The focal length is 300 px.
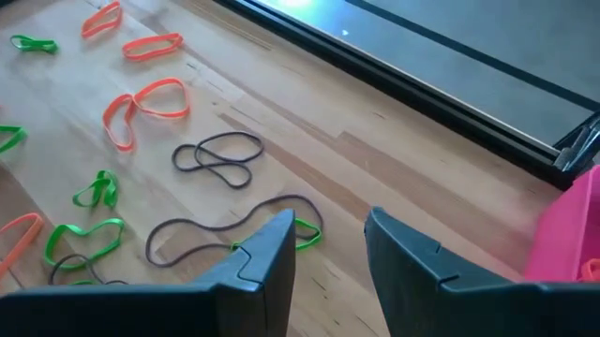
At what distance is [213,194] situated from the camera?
0.281 metres

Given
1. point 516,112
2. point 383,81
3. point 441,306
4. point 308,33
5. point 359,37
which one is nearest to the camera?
point 441,306

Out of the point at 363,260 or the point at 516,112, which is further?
the point at 516,112

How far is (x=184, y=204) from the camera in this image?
0.907 feet

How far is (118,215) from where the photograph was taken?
0.272 m

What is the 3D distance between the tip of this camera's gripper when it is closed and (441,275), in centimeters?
5.1

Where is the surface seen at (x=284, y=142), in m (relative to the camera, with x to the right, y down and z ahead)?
(-0.022, -0.027, 0.308)

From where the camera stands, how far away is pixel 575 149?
0.269 m

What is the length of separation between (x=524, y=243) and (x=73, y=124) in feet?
1.490

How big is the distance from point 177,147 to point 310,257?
174mm

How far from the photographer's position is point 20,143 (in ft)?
1.028

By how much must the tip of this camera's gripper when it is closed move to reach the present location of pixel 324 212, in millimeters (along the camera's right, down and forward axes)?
(6, 20, 161)

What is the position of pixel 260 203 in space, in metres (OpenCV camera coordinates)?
(-0.042, 0.031, 0.275)

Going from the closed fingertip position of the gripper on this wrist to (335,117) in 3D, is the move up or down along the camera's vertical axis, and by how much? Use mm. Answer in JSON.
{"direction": "up", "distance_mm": 73}

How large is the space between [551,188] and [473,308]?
302 millimetres

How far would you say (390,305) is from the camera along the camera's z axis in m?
0.082

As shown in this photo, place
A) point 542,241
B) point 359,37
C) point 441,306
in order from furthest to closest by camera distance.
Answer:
point 359,37 > point 542,241 > point 441,306

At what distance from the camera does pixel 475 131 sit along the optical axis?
29.6cm

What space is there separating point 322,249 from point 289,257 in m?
0.178

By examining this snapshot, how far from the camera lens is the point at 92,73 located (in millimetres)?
363

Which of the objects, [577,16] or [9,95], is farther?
[577,16]

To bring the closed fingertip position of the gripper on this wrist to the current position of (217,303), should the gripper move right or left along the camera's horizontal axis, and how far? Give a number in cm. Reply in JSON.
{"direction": "left", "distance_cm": 2.1}

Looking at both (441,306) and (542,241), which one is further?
(542,241)

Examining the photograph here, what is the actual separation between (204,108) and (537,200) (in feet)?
1.111

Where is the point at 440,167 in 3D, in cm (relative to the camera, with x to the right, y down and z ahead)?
(12.8, -0.2, 29.0)

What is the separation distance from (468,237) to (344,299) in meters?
0.118

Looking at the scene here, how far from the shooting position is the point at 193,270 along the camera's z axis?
24.8 centimetres
